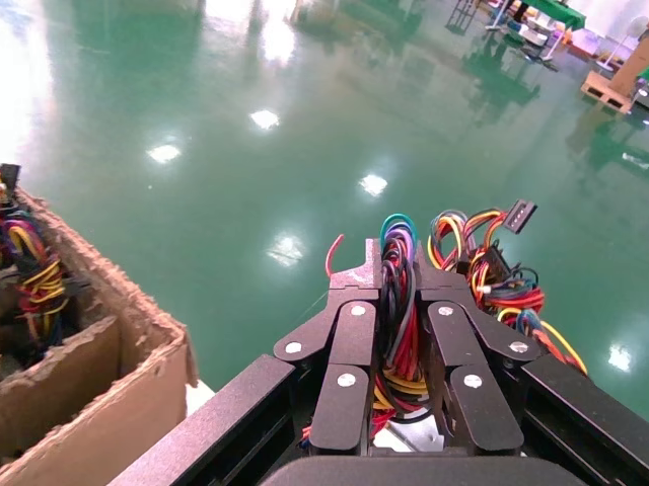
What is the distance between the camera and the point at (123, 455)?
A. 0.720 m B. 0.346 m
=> B
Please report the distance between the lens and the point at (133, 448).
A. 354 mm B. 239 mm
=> A
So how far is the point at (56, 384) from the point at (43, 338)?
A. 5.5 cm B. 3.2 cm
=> A
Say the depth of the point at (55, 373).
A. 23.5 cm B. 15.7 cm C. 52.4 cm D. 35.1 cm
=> D
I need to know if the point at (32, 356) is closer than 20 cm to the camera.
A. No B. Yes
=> A
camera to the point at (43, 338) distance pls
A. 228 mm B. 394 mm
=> B
